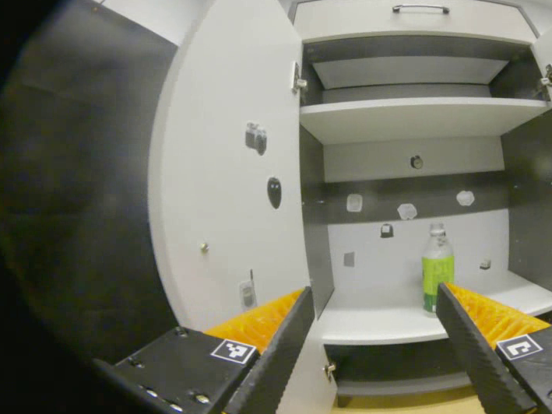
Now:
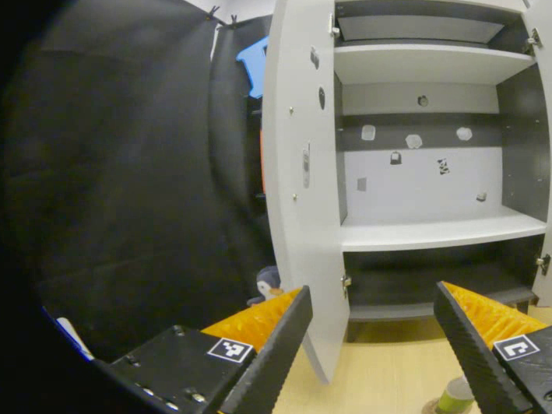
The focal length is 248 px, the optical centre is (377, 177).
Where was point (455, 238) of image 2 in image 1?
hidden
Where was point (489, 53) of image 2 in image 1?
[494, 102]
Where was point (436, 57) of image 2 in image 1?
[430, 111]
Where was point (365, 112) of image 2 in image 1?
[350, 178]
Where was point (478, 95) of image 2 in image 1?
[480, 150]
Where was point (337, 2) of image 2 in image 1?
[307, 43]
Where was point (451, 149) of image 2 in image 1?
[450, 216]
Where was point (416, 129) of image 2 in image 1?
[410, 197]
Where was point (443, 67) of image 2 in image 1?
[439, 121]
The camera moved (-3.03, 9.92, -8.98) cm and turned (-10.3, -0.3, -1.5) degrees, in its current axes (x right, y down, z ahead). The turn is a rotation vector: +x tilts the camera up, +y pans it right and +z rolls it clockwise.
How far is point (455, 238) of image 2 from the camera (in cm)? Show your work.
Same point in image 1: hidden, so can't triangulate
Depth: about 46.4 cm
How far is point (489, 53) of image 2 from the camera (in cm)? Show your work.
Same point in image 1: (494, 102)
Lens distortion: too large to triangulate
Depth: about 44.4 cm
